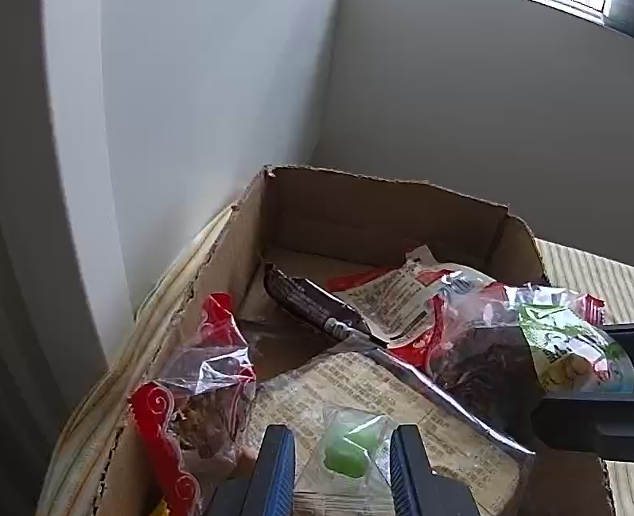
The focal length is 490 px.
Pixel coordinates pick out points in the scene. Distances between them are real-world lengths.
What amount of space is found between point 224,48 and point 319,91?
421mm

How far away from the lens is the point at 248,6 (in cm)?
32.9

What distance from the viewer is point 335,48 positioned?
73.0 centimetres

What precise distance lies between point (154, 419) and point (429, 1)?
716 millimetres

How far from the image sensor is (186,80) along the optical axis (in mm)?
261

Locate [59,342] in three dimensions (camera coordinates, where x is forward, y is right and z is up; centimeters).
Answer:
(21.0, -12.4, -3.7)

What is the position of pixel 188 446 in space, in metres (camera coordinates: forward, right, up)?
(0.152, -0.044, -0.062)

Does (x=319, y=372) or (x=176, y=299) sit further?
(x=176, y=299)

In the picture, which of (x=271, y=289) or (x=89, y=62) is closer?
(x=89, y=62)

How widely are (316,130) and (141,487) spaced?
0.66 m

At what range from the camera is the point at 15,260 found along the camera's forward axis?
18.4 centimetres

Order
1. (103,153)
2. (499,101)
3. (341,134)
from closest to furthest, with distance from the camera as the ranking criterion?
(103,153) < (499,101) < (341,134)

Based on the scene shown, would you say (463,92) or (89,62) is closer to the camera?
(89,62)

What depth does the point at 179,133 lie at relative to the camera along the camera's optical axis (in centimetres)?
27.0

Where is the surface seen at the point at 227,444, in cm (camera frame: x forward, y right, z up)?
(16.0, -3.2, -6.4)

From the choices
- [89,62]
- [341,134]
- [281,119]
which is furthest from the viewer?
[341,134]

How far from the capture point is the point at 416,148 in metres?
0.80

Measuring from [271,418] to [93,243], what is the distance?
0.10 metres

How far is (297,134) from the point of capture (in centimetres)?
62.0

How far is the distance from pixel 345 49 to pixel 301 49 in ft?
0.74

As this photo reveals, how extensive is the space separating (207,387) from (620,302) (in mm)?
330

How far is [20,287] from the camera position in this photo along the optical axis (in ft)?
0.64

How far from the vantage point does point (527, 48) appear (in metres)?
0.66
